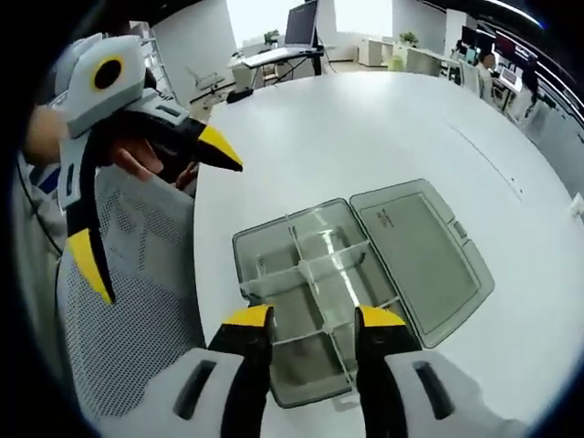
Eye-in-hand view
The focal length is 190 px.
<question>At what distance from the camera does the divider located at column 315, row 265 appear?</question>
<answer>about 15.5 centimeters</answer>
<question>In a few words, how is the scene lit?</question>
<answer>Brightly, with an overexposed window area</answer>
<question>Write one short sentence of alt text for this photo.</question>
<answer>An open, empty plastic compartment box lies on a white table in an office, with yellow-tipped grippers nearby.</answer>
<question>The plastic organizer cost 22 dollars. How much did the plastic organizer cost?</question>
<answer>The plastic organizer cost 22 dollars.</answer>
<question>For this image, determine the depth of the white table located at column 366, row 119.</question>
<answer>about 35.0 centimeters</answer>
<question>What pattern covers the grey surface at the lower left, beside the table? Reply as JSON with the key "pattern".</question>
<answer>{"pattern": "small dots or mesh holes"}</answer>
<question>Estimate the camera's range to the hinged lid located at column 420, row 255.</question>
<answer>about 17.2 centimeters</answer>
